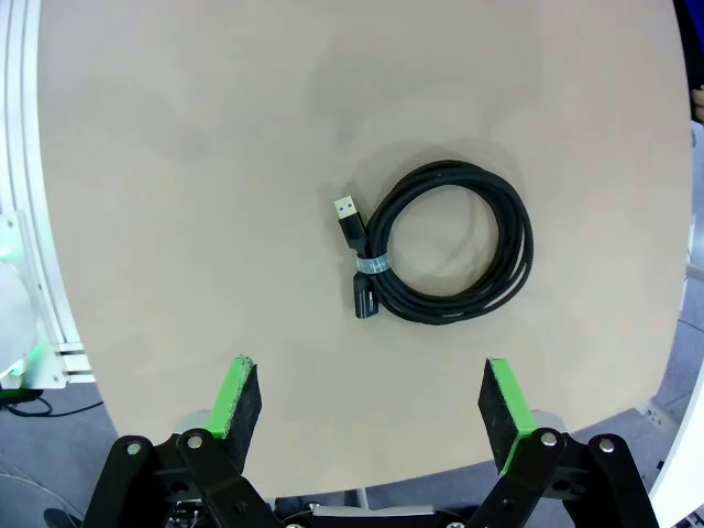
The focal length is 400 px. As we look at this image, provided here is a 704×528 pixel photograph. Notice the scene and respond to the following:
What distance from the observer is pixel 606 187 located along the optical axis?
29.2 cm

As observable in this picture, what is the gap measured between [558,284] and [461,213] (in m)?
0.114

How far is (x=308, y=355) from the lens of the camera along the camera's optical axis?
301 mm

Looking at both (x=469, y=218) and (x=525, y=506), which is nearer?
(x=525, y=506)

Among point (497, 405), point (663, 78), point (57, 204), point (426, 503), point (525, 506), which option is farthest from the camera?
point (426, 503)

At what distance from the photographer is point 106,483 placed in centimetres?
7.3

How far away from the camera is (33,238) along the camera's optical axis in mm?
380

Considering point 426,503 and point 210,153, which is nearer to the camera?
point 210,153

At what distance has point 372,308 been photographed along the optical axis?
28.3 cm

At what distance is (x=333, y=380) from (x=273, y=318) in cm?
7.1

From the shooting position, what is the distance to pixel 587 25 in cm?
24.9

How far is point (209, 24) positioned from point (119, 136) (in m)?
0.101

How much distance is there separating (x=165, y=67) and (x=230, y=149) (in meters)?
0.079

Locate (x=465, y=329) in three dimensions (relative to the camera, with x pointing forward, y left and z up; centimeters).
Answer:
(31.0, -9.2, -4.5)

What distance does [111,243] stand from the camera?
0.846 feet

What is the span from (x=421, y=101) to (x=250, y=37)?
127 millimetres

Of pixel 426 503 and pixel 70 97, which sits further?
pixel 426 503

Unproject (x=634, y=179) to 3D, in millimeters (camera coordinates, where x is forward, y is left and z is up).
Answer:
(293, -259, 86)

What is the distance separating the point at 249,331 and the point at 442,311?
0.473 feet

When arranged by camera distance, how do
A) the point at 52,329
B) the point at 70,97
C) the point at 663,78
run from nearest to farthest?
the point at 70,97, the point at 663,78, the point at 52,329

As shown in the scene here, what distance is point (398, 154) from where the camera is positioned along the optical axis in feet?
0.873

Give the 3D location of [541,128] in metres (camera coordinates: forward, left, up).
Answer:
(0.271, -0.148, 0.113)

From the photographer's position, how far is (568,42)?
0.253 m
